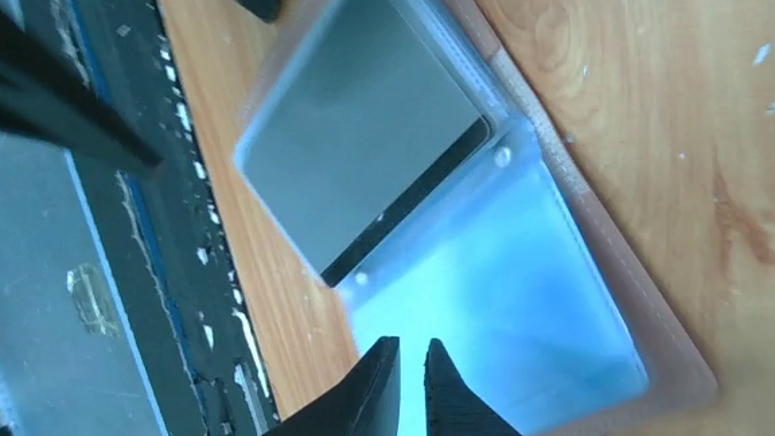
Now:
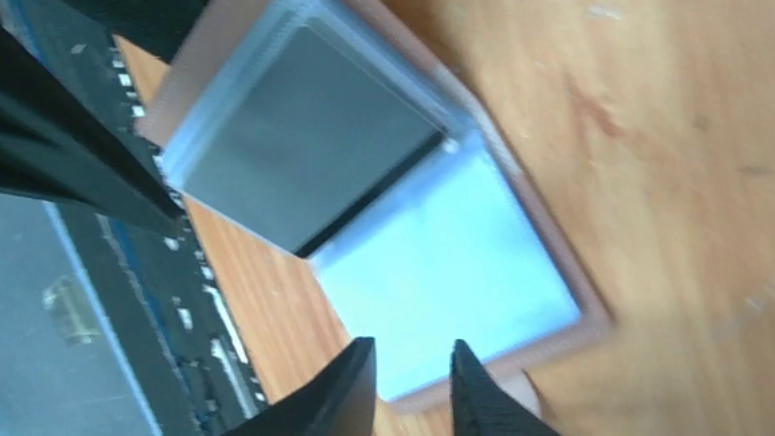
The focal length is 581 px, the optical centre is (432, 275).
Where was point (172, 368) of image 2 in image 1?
[190, 383]
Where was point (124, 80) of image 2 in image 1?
[170, 73]
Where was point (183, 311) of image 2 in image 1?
[207, 328]
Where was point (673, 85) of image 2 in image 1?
out of view
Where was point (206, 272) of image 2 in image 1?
[236, 295]
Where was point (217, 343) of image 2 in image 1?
[240, 370]
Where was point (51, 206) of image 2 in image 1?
[81, 191]
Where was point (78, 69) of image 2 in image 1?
[122, 52]
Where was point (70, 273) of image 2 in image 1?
[94, 262]
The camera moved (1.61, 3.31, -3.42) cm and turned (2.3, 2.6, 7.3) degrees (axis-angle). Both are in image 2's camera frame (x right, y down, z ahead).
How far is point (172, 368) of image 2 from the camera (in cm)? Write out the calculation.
In image 1: (190, 383)
Lens distortion: small
Without the rotation = (190, 383) rotated by (-2.3, -2.6, -7.3) degrees = (174, 442)
Parallax in y = 442 - 368 = 74 px
Pixels from centre = 442 - 275 = 167 px
Depth = (focal length * move down - pixels from centre * move ahead) / parallax = (581 * 3.31 - 167 * (-3.42)) / 74 = (1923.11 - (-571.14)) / 74 = 2494.25 / 74 = 33.7 cm
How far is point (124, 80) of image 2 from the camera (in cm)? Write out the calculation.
In image 1: (170, 73)
Lens distortion: small
Without the rotation = (170, 73) rotated by (-2.3, -2.6, -7.3) degrees = (118, 131)
Parallax in y = 131 - 80 = 51 px
Pixels from centre = 131 - 275 = -144 px
Depth = (focal length * move down - pixels from centre * move ahead) / parallax = (581 * 3.31 - (-144) * (-3.42)) / 51 = (1923.11 - 492.48) / 51 = 1430.63 / 51 = 28.1 cm
